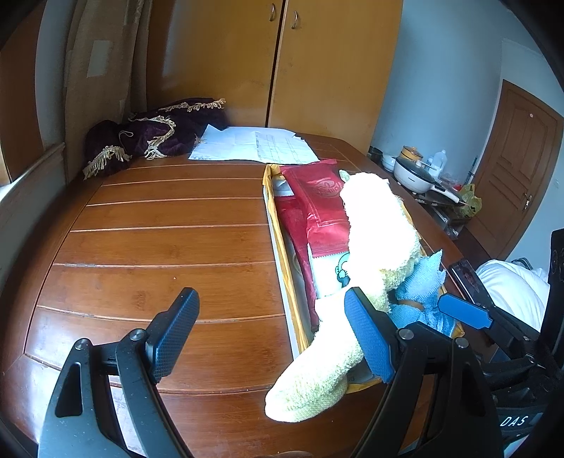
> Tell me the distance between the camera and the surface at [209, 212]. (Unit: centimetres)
28.4
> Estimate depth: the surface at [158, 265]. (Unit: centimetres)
20.6
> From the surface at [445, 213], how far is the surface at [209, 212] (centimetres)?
176.0
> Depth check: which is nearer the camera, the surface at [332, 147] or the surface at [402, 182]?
surface at [332, 147]
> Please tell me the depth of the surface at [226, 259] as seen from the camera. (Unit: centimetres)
22.7
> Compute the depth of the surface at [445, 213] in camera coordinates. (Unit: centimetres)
129.4
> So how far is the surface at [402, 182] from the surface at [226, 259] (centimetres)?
118.0
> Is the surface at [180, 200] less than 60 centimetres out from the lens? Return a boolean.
true
